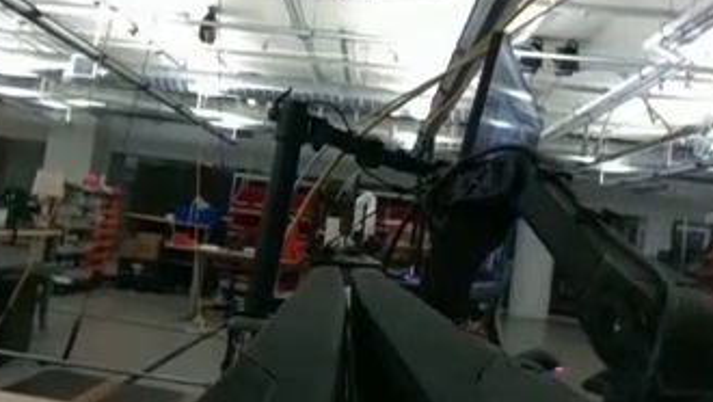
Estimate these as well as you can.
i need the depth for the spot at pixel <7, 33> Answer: 426.2 cm
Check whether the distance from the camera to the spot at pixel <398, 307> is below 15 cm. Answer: yes
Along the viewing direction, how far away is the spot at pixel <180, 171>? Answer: 467.5 cm
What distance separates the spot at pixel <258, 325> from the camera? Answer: 118.9 cm
